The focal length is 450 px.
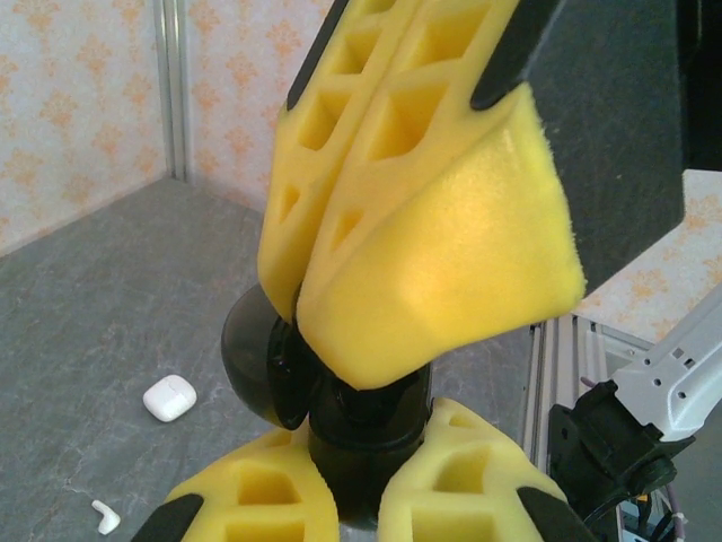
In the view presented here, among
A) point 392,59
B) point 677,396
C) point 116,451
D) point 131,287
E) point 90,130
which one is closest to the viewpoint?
point 392,59

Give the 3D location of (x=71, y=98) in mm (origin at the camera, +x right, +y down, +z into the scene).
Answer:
(-403, -246, 623)

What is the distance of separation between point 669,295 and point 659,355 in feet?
1.175

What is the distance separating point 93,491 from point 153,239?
1.277ft

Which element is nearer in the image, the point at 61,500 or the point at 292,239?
the point at 292,239

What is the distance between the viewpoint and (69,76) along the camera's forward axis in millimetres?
608

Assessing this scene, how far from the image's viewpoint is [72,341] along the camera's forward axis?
50.7 centimetres

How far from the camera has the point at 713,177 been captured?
553 mm

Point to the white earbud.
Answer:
(105, 517)

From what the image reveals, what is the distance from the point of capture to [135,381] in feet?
1.584

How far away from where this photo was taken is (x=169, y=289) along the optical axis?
60.3 cm

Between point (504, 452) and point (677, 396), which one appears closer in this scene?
point (504, 452)

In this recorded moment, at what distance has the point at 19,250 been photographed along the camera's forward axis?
60.9cm

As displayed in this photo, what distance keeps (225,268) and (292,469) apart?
0.623 m

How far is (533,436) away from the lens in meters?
0.524

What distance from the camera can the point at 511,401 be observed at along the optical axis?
1.836 feet

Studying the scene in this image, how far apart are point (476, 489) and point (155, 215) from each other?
764mm

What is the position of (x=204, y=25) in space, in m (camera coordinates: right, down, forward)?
(-0.243, -0.396, 0.707)
